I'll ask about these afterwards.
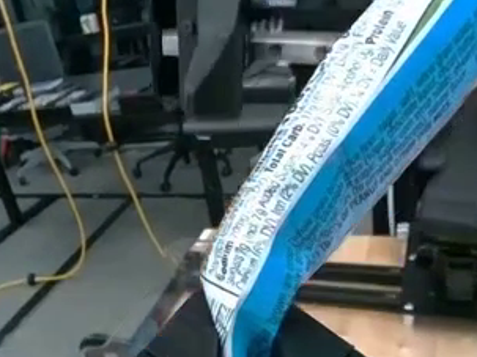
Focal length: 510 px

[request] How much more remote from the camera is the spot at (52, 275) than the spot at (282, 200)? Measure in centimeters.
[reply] 238 centimetres
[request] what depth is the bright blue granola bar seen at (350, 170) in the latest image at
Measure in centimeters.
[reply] 8 centimetres
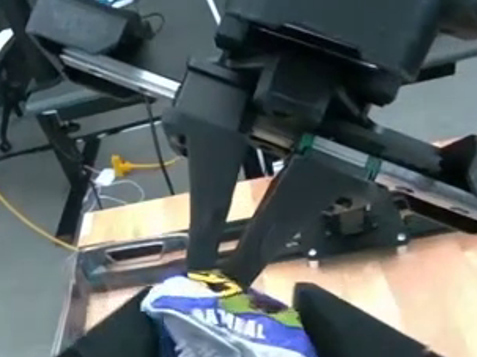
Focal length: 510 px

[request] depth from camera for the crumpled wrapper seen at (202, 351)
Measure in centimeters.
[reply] 9 centimetres
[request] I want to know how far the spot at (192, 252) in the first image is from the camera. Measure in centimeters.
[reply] 80 centimetres
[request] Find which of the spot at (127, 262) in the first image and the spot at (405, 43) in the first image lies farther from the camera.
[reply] the spot at (127, 262) in the first image
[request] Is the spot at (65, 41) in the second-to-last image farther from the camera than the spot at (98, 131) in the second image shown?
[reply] yes
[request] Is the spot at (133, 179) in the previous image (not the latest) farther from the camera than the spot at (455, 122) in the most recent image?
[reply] yes
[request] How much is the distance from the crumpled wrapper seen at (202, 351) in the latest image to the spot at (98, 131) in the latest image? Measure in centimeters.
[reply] 284 centimetres
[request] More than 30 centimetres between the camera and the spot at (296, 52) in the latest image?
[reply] no
